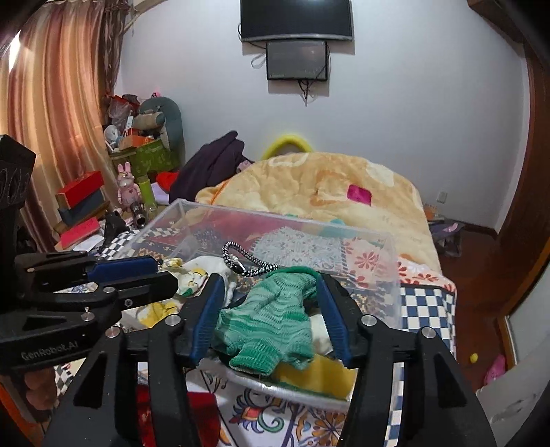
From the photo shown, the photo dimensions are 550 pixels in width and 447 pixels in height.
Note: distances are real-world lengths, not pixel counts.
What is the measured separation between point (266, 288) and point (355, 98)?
144.6cm

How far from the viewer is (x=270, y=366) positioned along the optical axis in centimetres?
9.0

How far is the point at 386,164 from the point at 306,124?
0.645m

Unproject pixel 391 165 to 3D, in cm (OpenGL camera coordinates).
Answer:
(88.9, 45.1, -130.8)

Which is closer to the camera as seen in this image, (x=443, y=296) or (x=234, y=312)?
(x=234, y=312)

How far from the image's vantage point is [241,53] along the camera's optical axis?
1115mm

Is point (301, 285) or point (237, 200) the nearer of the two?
point (301, 285)

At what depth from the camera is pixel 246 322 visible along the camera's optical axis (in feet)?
0.389

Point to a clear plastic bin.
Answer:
[388,275]

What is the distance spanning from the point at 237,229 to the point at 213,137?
5.092 ft

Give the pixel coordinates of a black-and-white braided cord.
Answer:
(247, 261)

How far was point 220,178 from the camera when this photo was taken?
806 millimetres

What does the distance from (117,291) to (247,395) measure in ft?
0.441

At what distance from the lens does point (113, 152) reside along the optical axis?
128.1cm

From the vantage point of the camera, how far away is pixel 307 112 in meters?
1.283

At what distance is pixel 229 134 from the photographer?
956 millimetres

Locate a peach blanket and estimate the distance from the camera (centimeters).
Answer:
(316, 186), 68.2 centimeters

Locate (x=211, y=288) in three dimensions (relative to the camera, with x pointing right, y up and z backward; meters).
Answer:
(-0.029, -0.030, -0.101)

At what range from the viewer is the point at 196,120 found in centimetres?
149.8

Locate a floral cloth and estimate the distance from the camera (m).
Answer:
[192, 275], 0.192 m

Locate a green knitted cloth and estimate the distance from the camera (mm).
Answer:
[271, 320], 118 mm

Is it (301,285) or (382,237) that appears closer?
(301,285)
